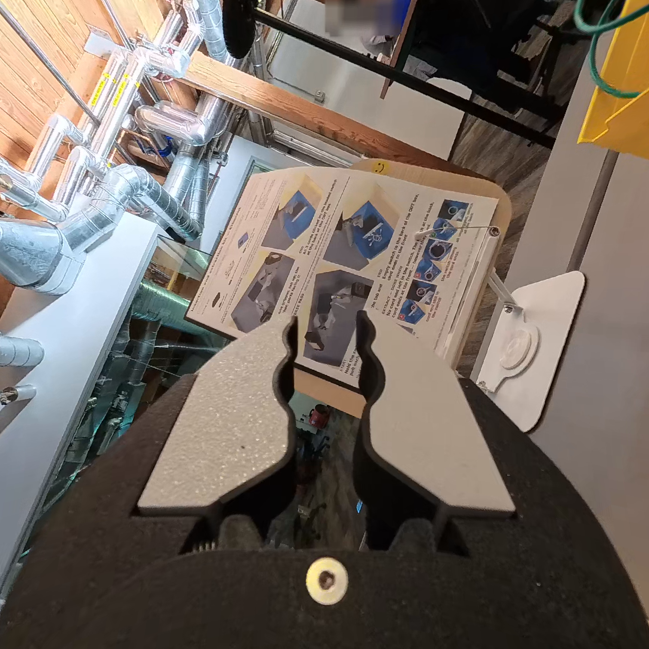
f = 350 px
nearest pick (pixel (23, 119), the instruction board located at (348, 265)) - The instruction board located at (348, 265)
lens-to-pixel (44, 379) distance - 2.59 meters
pixel (19, 249) to pixel (513, 335) depth separation - 1.64 meters
